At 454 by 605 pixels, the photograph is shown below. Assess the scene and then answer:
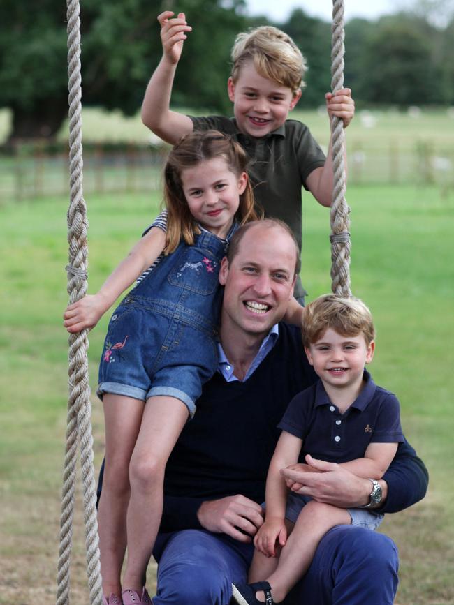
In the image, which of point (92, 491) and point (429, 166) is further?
point (429, 166)

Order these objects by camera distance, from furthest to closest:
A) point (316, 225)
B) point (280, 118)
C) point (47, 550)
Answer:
point (316, 225) → point (47, 550) → point (280, 118)

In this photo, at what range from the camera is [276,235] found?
5723 millimetres

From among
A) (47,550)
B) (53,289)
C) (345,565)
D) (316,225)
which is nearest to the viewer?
(345,565)

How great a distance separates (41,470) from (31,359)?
551 centimetres

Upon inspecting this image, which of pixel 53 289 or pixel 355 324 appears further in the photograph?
pixel 53 289

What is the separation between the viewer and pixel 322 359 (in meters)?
5.48

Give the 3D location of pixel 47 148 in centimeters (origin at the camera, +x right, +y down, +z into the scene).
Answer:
(-571, -489, 5657)

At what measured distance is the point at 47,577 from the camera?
29.9ft

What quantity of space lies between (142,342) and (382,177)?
6475 cm

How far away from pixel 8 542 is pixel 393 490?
4837mm

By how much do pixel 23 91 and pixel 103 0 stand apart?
14.4 ft

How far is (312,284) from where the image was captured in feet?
75.6

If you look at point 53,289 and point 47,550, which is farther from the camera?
point 53,289

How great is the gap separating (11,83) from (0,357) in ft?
158

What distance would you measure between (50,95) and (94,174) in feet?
36.2

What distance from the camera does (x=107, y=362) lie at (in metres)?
5.76

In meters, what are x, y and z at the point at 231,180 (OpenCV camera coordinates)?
(0.02, -0.41, 6.01)

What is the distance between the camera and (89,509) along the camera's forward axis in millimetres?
5263

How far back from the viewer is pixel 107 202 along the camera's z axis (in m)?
47.4

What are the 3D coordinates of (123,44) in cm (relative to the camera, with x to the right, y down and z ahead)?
(-375, -940, 6458)

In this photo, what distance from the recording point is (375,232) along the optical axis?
3455 centimetres

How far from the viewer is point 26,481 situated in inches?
462
